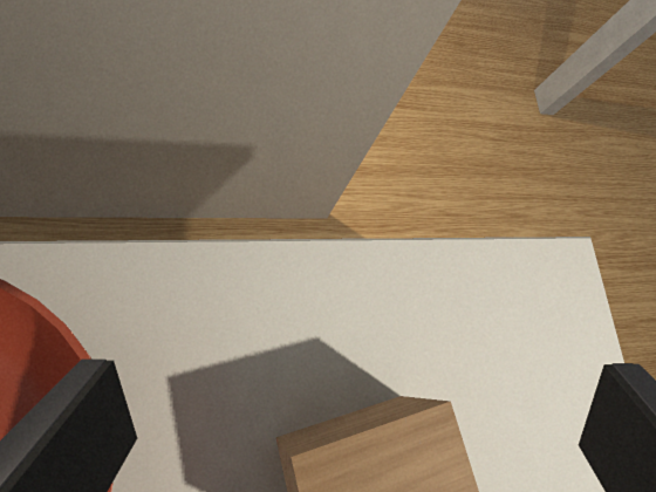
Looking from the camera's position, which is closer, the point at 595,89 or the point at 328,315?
the point at 328,315

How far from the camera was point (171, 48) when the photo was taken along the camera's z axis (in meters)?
0.530

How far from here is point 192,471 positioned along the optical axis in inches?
7.99

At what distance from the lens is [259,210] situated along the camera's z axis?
1.067 metres

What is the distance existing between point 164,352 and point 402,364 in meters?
0.132

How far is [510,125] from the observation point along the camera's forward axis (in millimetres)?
1423

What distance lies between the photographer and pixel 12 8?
46.1 centimetres

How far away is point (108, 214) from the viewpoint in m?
1.020

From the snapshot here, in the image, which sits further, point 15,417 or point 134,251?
point 134,251

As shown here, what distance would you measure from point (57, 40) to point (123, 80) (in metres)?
0.086

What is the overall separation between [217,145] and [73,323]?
0.594 m

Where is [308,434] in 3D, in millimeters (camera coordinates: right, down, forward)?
(-9, 91, 199)

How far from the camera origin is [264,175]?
882 mm

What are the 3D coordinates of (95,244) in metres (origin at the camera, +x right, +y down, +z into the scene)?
(-0.124, -0.001, 0.224)

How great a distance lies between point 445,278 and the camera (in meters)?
0.265

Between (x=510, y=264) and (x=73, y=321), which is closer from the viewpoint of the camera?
(x=73, y=321)

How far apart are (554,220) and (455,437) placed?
1.366 metres
